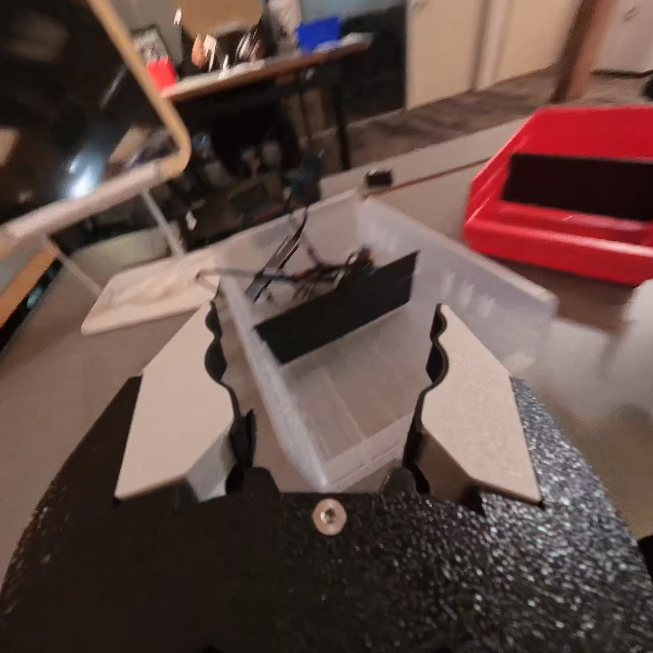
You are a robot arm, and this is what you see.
- depth at the point at (486, 91) (cm): 347.7
- front-most of the point at (582, 133), the point at (652, 201): point at (652, 201)
- depth order the point at (344, 360) vs the point at (446, 135) - farther: point at (446, 135)
- the point at (144, 195) z distance from camera (cm): 42.0
- the point at (396, 318) depth estimate (cm): 34.4
